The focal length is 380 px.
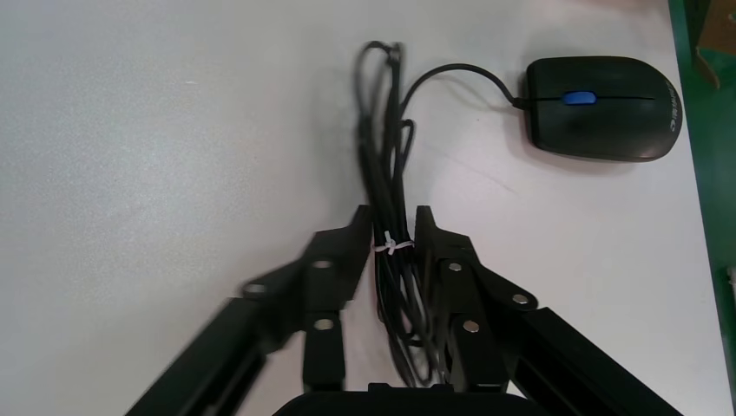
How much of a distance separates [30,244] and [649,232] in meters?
0.331

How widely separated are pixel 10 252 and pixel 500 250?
0.726 ft

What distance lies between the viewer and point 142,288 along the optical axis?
0.518 ft

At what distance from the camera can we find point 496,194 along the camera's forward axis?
21.2 centimetres

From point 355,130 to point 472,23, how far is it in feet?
0.318

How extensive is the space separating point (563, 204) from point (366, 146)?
127mm

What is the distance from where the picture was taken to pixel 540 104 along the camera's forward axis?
0.208m

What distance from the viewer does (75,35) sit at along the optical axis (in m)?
0.157

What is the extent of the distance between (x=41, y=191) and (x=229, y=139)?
0.248ft

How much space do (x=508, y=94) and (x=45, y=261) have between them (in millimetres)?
233

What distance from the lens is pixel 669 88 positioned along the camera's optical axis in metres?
0.212

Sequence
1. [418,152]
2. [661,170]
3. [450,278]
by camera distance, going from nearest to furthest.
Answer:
[450,278] < [418,152] < [661,170]

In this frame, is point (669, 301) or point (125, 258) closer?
point (125, 258)

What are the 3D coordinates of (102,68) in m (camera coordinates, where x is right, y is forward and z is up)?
(-0.114, 0.159, 0.061)

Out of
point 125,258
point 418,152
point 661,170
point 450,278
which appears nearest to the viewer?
point 450,278

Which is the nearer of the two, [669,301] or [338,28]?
[338,28]

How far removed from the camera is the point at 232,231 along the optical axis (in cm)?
17.0

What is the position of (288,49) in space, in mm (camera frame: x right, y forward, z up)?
(-40, 183, 79)

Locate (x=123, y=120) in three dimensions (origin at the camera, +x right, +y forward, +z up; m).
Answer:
(-0.105, 0.160, 0.039)

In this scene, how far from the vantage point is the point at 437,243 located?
12.5 cm

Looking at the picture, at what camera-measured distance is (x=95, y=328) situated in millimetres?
152

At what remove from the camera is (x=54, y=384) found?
0.147m
